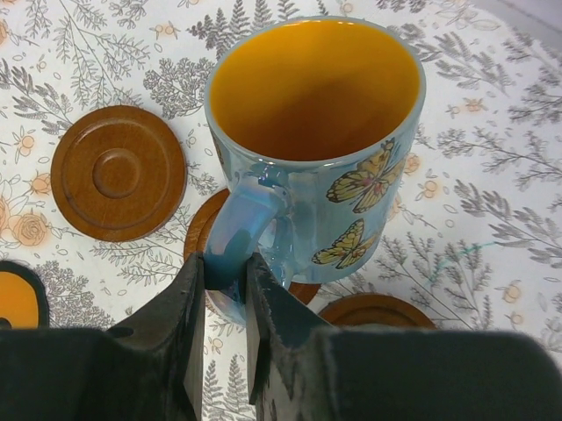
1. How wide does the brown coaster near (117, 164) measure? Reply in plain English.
The estimated width of the brown coaster near (117, 164) is 10.9 centimeters.
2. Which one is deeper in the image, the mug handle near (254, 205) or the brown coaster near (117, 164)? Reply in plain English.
Seen from the camera, of the brown coaster near (117, 164) and the mug handle near (254, 205) the further one is the brown coaster.
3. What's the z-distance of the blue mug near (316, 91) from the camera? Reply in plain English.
The blue mug near (316, 91) lies at roughly 17.8 centimeters from the camera.
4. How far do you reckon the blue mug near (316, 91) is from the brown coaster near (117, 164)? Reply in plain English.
The vector from the blue mug near (316, 91) to the brown coaster near (117, 164) has a length of 18.3 centimeters.
